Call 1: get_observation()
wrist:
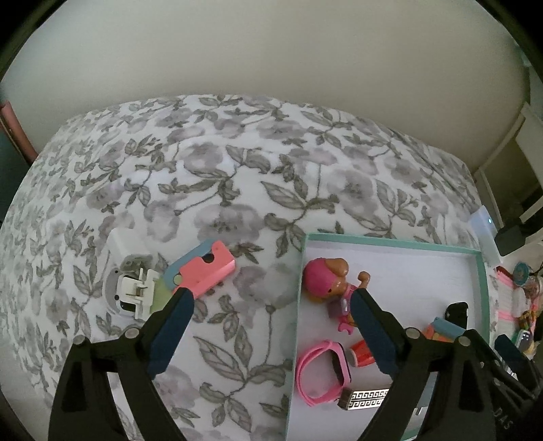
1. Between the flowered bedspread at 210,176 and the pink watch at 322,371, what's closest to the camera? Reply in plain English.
the pink watch
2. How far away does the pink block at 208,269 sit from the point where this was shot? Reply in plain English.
Somewhere near 18.8 cm.
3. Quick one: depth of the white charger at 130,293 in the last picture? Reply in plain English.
It's roughly 15.1 cm from the lens.
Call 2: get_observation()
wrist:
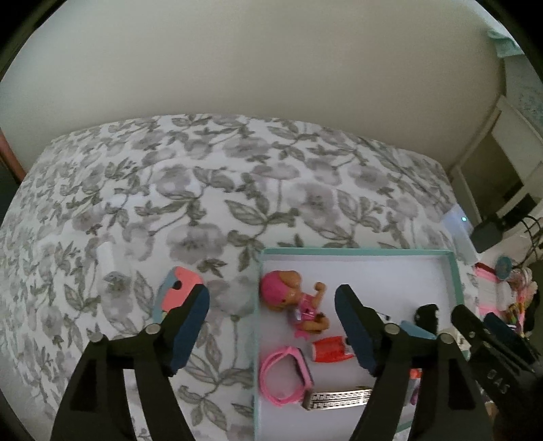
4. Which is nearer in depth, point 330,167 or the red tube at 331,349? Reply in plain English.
Pretty sure it's the red tube at 331,349.
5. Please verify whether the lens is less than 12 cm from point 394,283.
No.
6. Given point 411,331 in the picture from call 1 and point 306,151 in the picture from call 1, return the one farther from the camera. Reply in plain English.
Point 306,151 in the picture from call 1, it's more distant.
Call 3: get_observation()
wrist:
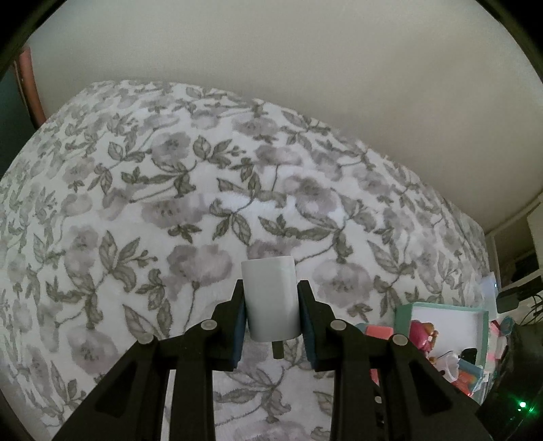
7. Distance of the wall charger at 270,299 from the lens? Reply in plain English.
9.4 cm.
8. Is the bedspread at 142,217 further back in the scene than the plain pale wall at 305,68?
No.
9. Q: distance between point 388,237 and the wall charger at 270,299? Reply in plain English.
Roughly 23.8 cm in a straight line.
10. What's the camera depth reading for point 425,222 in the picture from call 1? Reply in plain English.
Around 24.1 cm.
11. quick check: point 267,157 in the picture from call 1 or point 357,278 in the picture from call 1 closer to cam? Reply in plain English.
Point 357,278 in the picture from call 1, I think.
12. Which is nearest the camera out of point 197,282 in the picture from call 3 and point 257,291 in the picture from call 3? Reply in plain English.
Pretty sure it's point 257,291 in the picture from call 3.
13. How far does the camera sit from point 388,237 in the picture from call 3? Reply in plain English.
Roughly 26.3 cm.
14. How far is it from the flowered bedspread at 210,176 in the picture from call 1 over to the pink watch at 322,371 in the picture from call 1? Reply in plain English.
Best guess: 26.1 cm.
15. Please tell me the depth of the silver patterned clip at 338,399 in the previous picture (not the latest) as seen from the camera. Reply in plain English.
The camera is 14.6 cm from the silver patterned clip at 338,399 in the previous picture (not the latest).
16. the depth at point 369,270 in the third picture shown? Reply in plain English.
Depth: 23.6 cm.
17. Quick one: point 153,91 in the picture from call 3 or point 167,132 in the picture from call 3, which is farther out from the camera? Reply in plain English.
It's point 153,91 in the picture from call 3.
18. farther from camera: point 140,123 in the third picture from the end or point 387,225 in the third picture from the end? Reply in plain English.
I'd go with point 140,123 in the third picture from the end.
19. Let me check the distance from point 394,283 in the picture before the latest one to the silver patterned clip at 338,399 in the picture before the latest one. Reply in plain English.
About 15.9 cm apart.
